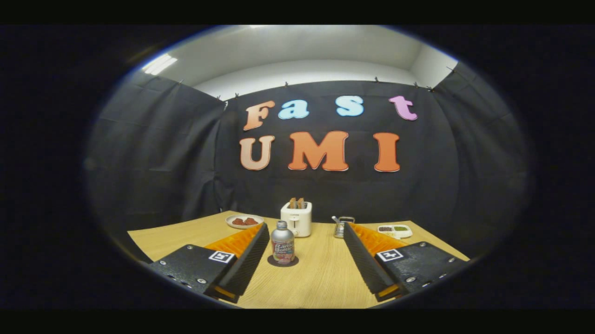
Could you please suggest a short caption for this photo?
Gripper facing a tabletop breakfast scene
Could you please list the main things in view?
The photo shows a wooden table with a bottle, a toaster, a plate of food, a metallic container and a pale tray, along with two gripper fingers and colourful letters on a black backdrop.
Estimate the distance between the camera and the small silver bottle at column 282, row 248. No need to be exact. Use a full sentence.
From the lens, the small silver bottle at column 282, row 248 is about 370 millimeters away.
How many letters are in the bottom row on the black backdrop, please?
There are three letters in the bottom row.
